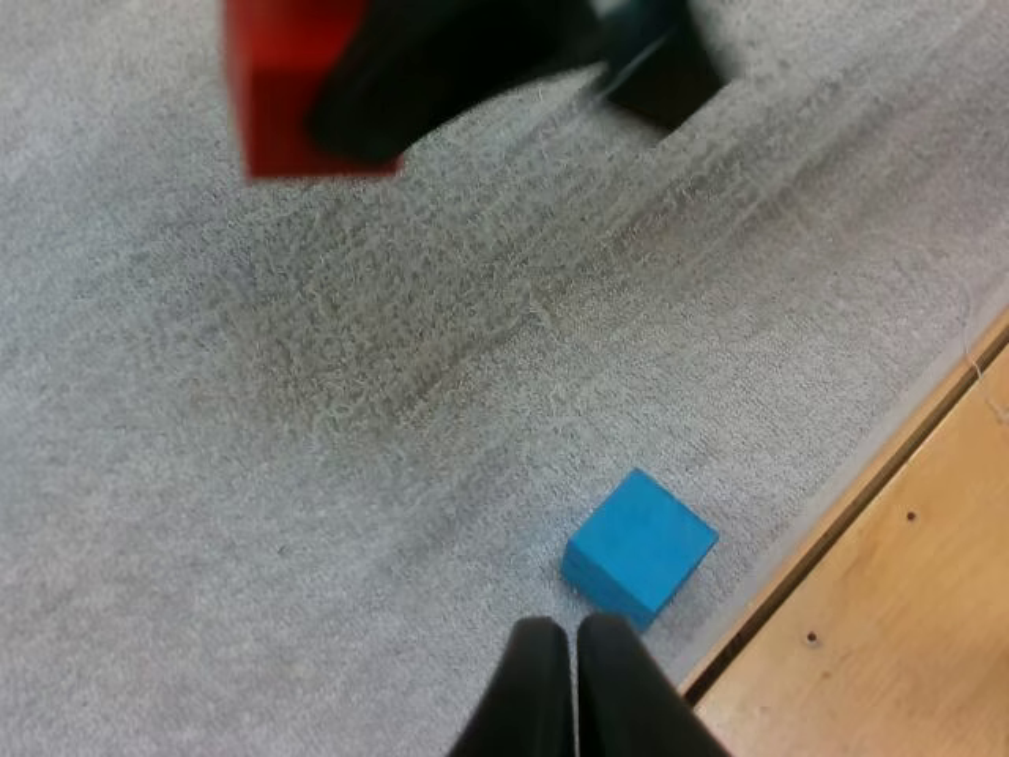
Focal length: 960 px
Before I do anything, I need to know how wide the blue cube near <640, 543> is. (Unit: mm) roughly 40 millimeters
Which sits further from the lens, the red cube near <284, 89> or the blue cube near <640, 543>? the blue cube
